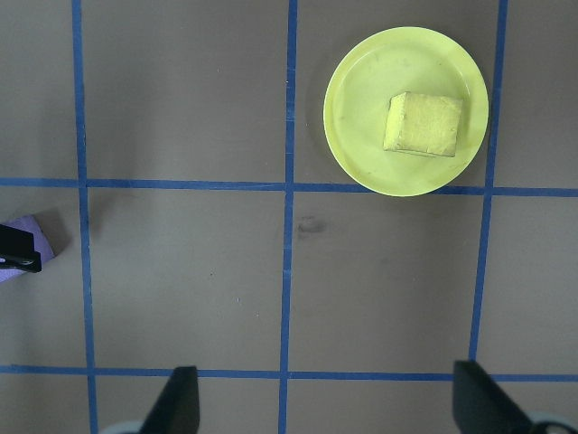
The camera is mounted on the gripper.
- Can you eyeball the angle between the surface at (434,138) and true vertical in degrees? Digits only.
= 88
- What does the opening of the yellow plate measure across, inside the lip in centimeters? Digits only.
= 17.2
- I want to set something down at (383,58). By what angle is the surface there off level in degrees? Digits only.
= 3
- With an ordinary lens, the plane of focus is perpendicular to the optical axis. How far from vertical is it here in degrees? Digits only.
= 81
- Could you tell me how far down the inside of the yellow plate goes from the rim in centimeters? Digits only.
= 1.5
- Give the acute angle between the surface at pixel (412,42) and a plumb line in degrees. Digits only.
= 60
